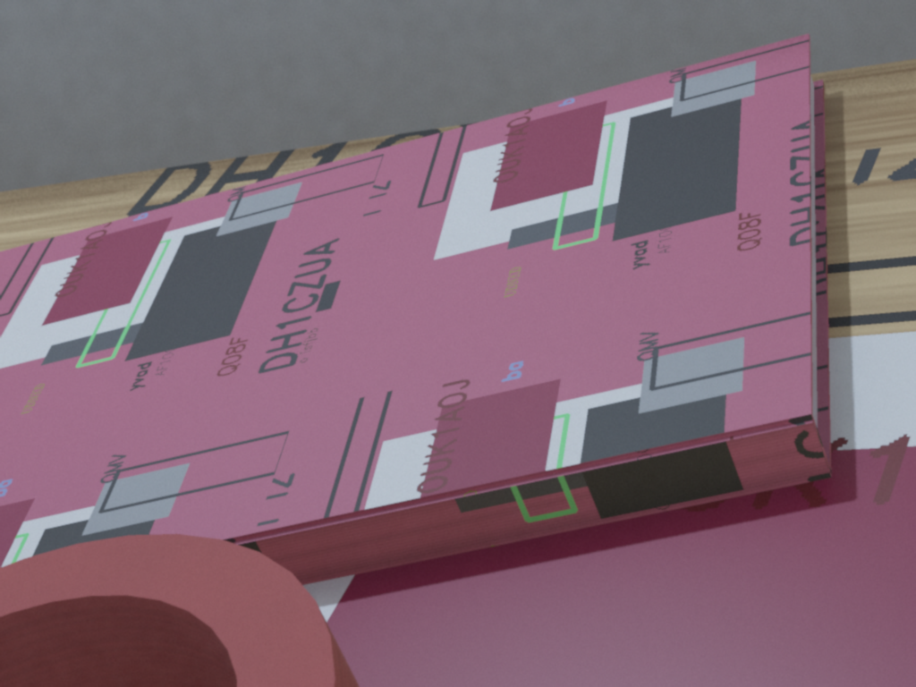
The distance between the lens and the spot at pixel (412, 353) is 39.7 centimeters.
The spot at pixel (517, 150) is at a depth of 45.4 centimeters.
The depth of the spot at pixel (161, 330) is 44.4 centimeters.
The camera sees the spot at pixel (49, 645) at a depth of 30.5 centimeters.
